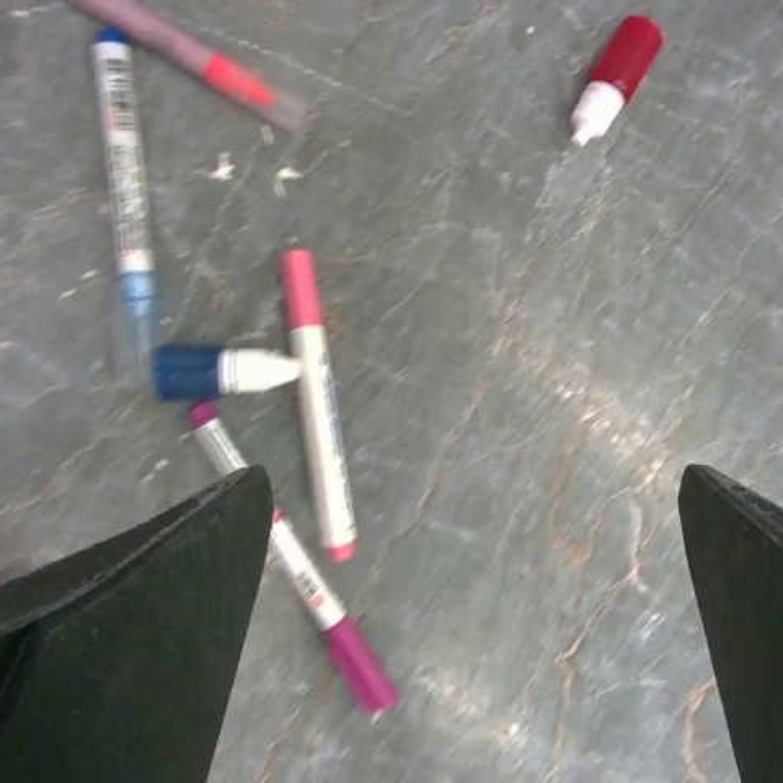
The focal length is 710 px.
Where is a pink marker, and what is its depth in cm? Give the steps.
Location: (317, 400)
Edge pixels: (291, 249), (343, 562)
Size in the image = √((343 − 291)² + (562 − 249)²) = 317 px
Real size ≈ 12.3 cm
Distance = focal length × real size / size in the image = 710 × 12.3 / 317 = 27.5 cm
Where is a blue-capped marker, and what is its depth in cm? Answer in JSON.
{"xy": [219, 371], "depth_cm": 26.1}
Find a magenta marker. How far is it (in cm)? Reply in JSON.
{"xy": [310, 579], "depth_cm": 27.4}
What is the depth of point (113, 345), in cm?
26.9
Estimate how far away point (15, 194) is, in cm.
26.3
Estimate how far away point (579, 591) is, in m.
0.30
